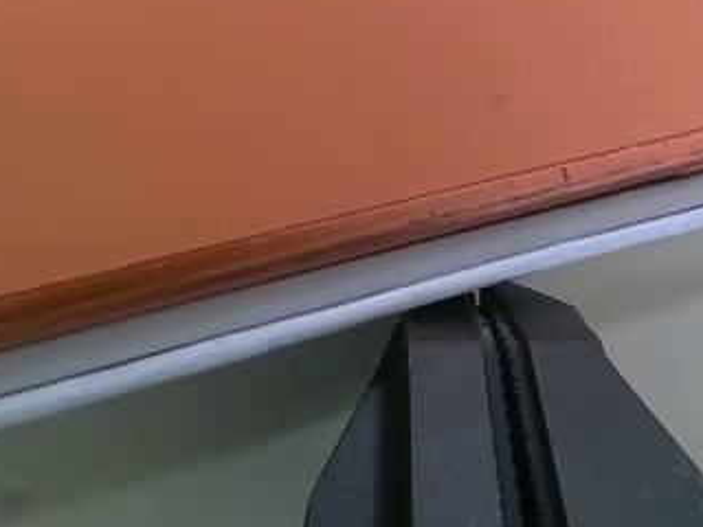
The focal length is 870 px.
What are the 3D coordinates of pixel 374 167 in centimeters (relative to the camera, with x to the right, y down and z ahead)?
(0.2, -0.9, 8.1)

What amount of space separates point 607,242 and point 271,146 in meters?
0.037

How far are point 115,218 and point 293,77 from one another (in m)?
0.021

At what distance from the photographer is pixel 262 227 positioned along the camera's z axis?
0.255 feet

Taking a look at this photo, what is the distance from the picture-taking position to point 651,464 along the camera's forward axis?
0.213ft

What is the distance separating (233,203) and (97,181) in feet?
0.038

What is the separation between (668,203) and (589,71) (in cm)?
1.8

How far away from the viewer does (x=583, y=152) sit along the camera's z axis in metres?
0.087

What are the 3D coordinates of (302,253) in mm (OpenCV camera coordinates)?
(-4, -1, 79)

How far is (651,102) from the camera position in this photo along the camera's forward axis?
9.1 cm

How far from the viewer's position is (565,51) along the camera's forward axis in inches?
3.49

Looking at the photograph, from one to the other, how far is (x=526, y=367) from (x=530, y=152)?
0.022m

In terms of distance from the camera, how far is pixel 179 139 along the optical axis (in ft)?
0.254

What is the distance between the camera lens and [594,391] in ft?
0.236

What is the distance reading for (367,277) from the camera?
83 millimetres

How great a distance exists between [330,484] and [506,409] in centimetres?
1.8

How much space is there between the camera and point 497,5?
0.287 feet

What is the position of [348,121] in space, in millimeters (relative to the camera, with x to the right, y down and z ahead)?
(0, -13, 81)
